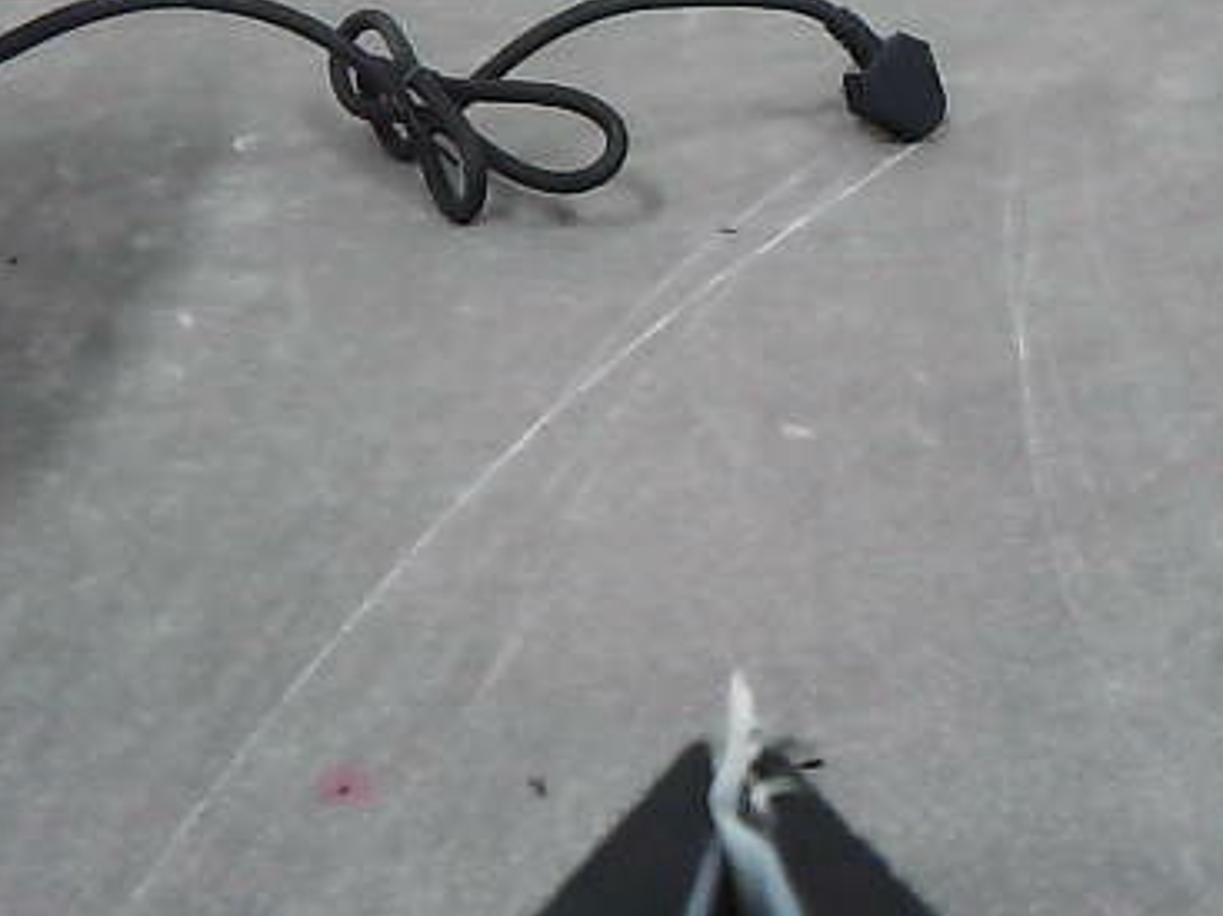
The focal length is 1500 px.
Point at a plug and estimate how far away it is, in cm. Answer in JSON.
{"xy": [898, 84], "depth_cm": 53.6}
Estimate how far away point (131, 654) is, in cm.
31.4
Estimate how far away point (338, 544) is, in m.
0.346
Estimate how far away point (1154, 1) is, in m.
0.680
